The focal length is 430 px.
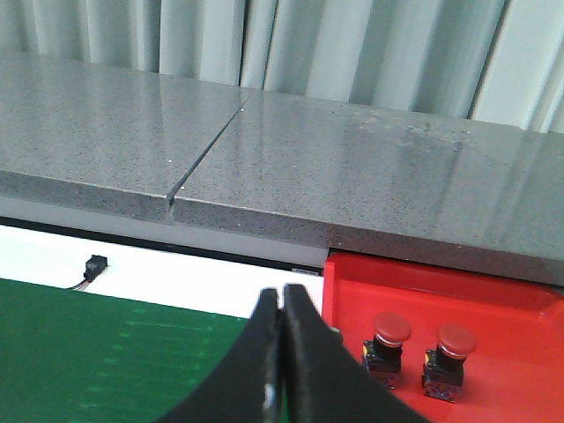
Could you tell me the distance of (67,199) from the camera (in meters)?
0.602

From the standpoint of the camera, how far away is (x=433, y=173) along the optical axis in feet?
2.530

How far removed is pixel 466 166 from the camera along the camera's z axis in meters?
0.820

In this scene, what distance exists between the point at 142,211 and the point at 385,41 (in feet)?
2.661

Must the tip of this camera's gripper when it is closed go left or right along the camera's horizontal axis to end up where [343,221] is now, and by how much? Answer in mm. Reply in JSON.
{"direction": "right", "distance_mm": 81}

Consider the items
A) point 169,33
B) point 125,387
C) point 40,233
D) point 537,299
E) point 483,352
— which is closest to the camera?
point 125,387

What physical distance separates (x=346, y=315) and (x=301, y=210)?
14.9 cm

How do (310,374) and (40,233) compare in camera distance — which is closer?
(310,374)

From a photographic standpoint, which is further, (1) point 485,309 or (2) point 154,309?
(1) point 485,309

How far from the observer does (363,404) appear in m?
0.064

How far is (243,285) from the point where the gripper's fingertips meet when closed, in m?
0.477

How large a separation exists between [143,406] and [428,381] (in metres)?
0.279

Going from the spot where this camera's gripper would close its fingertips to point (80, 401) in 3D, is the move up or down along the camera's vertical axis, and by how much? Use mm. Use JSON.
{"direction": "down", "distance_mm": 120}

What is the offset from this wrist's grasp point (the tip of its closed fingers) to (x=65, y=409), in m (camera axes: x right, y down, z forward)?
(-0.162, 0.122, 0.208)

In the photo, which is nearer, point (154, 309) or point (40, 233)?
point (154, 309)

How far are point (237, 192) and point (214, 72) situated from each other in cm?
63.1

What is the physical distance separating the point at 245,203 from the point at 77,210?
24.3 cm

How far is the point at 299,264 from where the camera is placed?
624 mm

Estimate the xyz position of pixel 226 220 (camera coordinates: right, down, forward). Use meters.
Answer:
(-0.072, 0.026, 0.588)

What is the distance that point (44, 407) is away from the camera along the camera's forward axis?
0.323m

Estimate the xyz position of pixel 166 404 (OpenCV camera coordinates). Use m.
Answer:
(-0.087, 0.157, 0.339)

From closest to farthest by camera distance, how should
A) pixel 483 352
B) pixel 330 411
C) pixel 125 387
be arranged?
pixel 330 411 → pixel 125 387 → pixel 483 352

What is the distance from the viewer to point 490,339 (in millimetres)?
539

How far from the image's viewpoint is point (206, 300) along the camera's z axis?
0.553m

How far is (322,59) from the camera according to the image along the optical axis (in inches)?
44.55

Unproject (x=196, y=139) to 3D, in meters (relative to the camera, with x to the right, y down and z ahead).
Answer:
(-0.149, -0.111, 0.783)

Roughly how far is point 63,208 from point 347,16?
2.609ft
